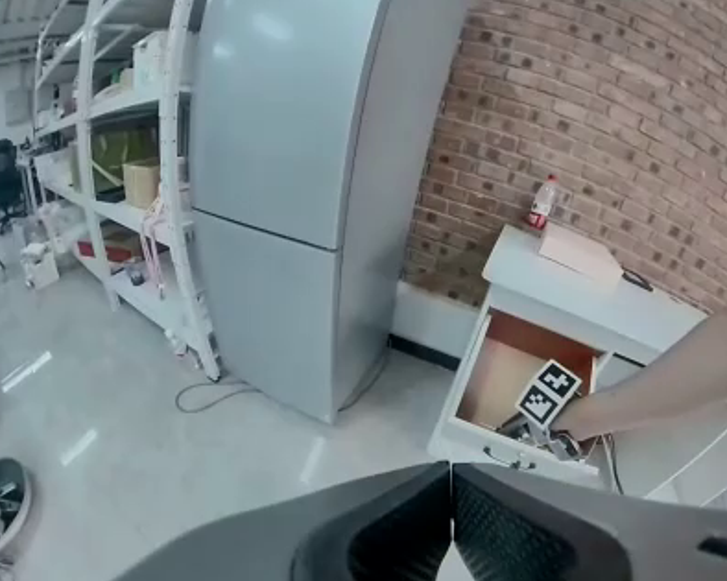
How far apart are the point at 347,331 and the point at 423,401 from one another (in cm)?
53.6

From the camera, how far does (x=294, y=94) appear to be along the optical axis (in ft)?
1.766

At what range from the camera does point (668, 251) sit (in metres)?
0.660

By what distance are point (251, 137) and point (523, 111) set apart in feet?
2.804

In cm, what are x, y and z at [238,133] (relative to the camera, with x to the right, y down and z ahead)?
(-30.5, -36.6, 63.9)

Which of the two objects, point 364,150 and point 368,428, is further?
point 368,428

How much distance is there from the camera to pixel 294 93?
53.7cm

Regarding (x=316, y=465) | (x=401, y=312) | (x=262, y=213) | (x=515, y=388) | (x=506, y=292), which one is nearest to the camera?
(x=506, y=292)

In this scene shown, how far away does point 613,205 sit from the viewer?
740 millimetres

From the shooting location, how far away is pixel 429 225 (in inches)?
44.92

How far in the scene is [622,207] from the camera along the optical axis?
72.3cm

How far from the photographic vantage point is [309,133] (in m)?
0.556

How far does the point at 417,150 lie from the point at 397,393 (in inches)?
37.79

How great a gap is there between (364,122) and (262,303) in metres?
0.548

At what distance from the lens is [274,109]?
1.875 feet

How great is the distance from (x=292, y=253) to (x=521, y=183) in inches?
32.22

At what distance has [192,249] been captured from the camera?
3.023ft

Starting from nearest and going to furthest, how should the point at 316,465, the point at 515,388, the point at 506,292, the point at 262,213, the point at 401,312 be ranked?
the point at 506,292, the point at 515,388, the point at 262,213, the point at 316,465, the point at 401,312

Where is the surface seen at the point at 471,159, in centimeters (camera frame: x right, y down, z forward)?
(37.6, -50.5, 96.0)

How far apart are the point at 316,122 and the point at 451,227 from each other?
717 millimetres

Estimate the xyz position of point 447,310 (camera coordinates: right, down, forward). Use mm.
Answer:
(372, 88, 1212)

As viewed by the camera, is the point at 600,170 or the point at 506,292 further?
the point at 600,170

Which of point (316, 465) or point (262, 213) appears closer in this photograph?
point (262, 213)
